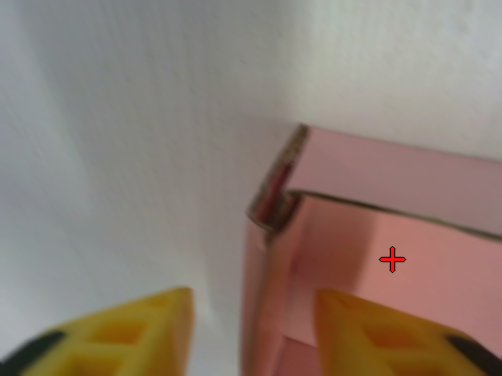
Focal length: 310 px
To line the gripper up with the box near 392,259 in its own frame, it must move one centimetre up.
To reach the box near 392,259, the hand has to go right.
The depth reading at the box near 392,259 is ten centimetres.
